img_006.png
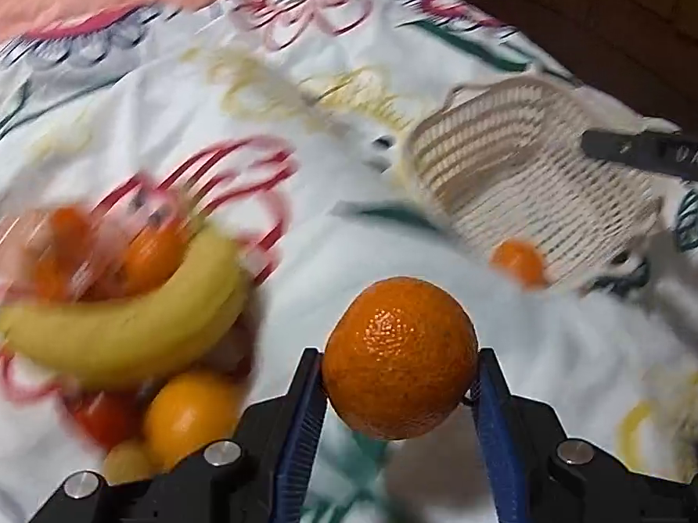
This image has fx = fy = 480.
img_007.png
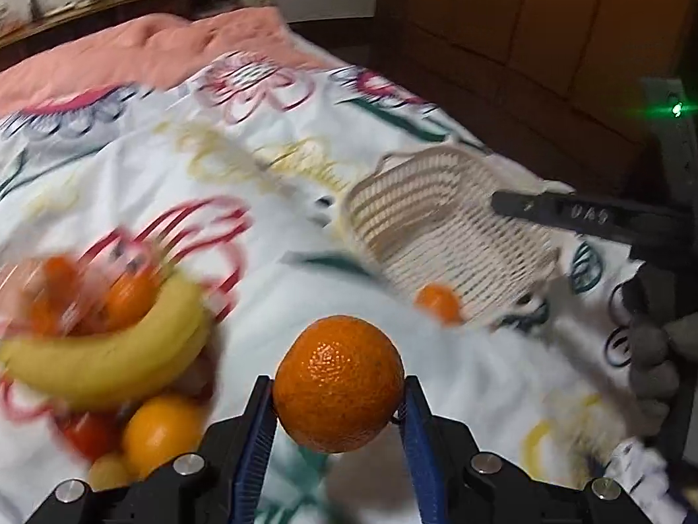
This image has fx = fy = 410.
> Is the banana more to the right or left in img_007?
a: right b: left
b
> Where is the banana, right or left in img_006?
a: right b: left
b
